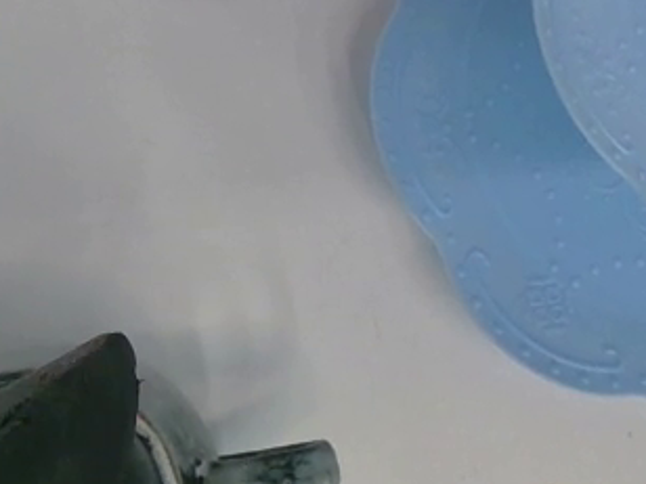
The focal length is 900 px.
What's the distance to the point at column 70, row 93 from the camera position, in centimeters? That's 34.2 centimeters.
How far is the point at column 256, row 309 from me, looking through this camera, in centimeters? Its depth is about 33.5 centimeters.
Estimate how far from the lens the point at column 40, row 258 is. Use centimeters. That's 33.2 centimeters.
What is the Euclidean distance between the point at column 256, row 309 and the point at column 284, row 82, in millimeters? Estimated: 88 millimeters.
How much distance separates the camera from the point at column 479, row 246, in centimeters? It's 33.7 centimeters away.
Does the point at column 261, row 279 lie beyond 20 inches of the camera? no
